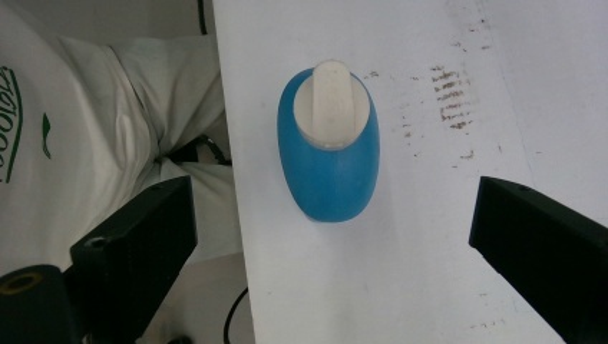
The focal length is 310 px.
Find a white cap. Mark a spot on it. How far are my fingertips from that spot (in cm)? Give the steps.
Where the fingertips would meet: at (328, 189), depth ≈ 11.2 cm
White cap: at (331, 101), depth ≈ 12.7 cm
Ahead = object depth - fingertip depth = 12.7 - 11.2 = 1.5 cm
Right of the fingertips ≈ 0.3 cm
Down from the fingertips ≈ -3.5 cm
Distance = √(ahead² + right² + down²) = √(1.5² + 0.3² + (-3.5)²) = 3.8 cm
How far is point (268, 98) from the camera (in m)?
0.336
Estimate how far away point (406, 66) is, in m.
0.338
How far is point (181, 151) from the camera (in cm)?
55.5
